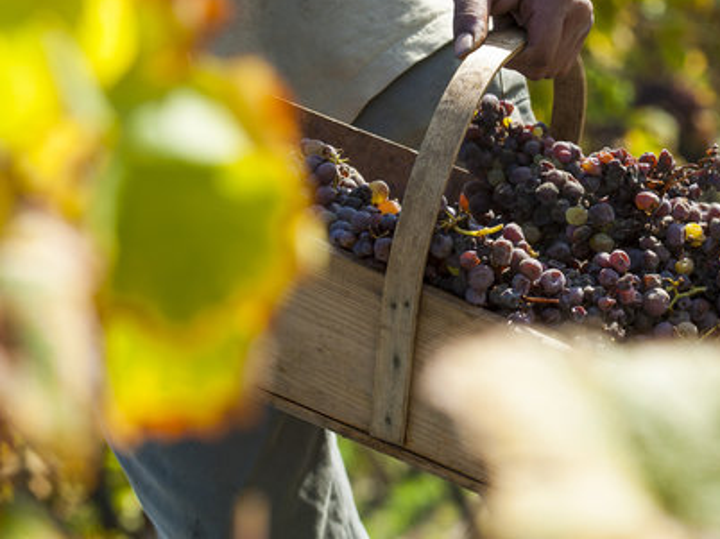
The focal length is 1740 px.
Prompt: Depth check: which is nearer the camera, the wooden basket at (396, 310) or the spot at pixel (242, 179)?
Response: the spot at pixel (242, 179)

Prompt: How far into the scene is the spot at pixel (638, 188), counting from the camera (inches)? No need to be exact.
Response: approx. 52 in

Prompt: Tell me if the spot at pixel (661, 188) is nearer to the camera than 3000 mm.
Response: yes

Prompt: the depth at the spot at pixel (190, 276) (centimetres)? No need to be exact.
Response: approx. 61 cm

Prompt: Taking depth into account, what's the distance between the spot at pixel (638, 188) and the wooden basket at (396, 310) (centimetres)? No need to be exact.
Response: approx. 22 cm

